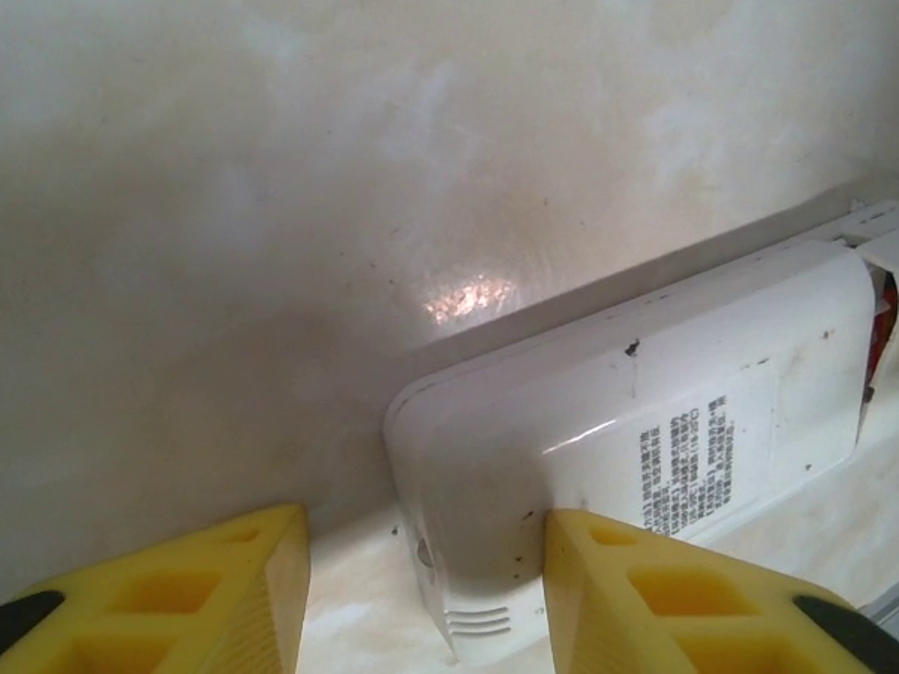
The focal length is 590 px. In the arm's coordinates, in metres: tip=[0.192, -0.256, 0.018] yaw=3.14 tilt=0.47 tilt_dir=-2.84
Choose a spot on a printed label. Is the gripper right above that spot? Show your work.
Printed label: pixel (685, 465)
Going straight down, the gripper lands at: (425, 534)
Gap right in the image ~ 0.044 m
Gap up in the image ~ 0.007 m
Image right, in the arm's axes = (cos(yaw), sin(yaw)) = (cos(3.14), sin(3.14)) = (-1.000, 0.002)
Image up, in the arm's axes = (-sin(yaw), cos(yaw)) = (-0.002, -1.000)
Move = gap right * image right + gap up * image up = 0.044 * (-1.000, 0.002) + 0.007 * (-0.002, -1.000) = (-0.044, -0.007) m
Goal = tip + move = (0.192, -0.256) + (-0.044, -0.007) = (0.148, -0.263) m
Distance to move = sqrt((-0.044)**2 + (-0.007)**2) = 0.045 m
Lined up (within 0.02 m)? 0.045 >= 0.02, so no
